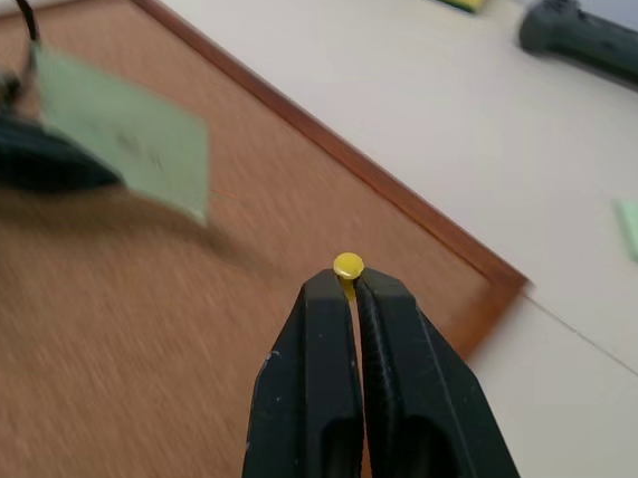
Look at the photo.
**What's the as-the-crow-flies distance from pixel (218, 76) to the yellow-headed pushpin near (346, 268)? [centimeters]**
About 25.9 cm.

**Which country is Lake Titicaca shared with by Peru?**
Peru shares Lake Titicaca with Bolivia.

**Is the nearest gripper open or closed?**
Nearly closed, pinching something

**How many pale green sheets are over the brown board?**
There is one pale green sheet over the brown board.

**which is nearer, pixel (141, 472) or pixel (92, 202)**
Pixel (141, 472).

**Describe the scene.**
A dark two-fingered gripper holds a small object with a round yellow head in front of a brown, cork-like board with a wooden frame. At the left, another dark device is next to a pale green sheet of paper. A white surface lies beyond the board, with a dark object near the top right corner.

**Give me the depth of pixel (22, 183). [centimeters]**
About 17.5 cm.

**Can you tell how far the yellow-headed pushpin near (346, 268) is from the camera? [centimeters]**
About 9.9 cm.

